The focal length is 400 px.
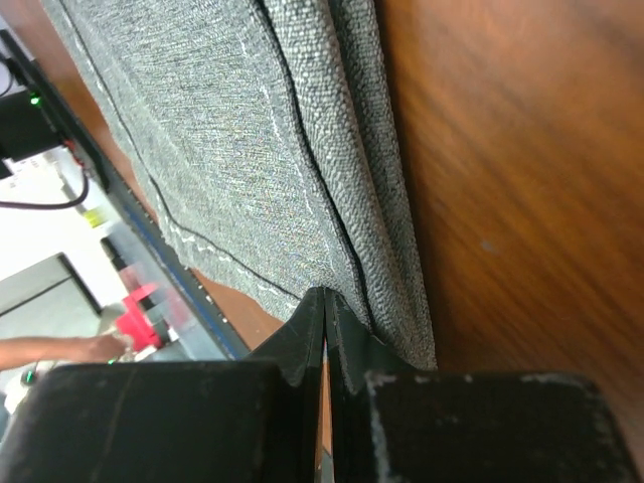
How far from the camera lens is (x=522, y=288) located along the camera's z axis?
0.082 metres

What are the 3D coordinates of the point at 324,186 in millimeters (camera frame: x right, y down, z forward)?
(-1, -16, 103)

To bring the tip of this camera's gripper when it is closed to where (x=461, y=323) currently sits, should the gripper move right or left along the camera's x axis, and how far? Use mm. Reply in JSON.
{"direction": "right", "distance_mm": 36}

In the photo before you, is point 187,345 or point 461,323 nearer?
point 461,323

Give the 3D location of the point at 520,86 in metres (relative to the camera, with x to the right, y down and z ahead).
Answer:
(0.030, -0.025, 0.061)

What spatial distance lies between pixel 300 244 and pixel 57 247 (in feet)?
8.541

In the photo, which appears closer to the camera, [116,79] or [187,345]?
[116,79]

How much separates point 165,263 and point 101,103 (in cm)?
19.7

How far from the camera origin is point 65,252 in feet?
7.405

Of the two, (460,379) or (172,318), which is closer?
(460,379)

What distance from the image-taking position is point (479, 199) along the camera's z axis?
79mm

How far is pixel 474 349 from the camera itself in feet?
0.346

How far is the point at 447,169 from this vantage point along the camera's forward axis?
0.081 meters

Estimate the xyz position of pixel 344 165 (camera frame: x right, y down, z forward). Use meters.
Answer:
(0.003, -0.019, 0.091)

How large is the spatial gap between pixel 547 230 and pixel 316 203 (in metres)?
0.059

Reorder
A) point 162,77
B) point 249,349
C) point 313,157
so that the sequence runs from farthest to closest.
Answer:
point 249,349 → point 162,77 → point 313,157

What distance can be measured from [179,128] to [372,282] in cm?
12.5

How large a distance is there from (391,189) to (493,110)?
3.1cm

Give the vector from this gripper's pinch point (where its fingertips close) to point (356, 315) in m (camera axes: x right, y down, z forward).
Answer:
(0.010, 0.003, -0.029)

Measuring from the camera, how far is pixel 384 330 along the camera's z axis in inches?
4.37

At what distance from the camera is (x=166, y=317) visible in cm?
77.4

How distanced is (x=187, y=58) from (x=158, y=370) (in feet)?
0.436

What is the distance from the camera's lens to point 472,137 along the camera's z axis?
2.85 inches

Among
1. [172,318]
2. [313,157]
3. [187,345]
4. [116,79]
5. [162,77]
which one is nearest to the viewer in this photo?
[313,157]

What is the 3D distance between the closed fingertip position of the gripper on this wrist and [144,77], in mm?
131

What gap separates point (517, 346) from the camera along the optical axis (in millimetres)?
92

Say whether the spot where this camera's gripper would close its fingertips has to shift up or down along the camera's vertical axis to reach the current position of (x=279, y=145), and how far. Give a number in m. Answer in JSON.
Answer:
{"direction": "up", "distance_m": 0.049}
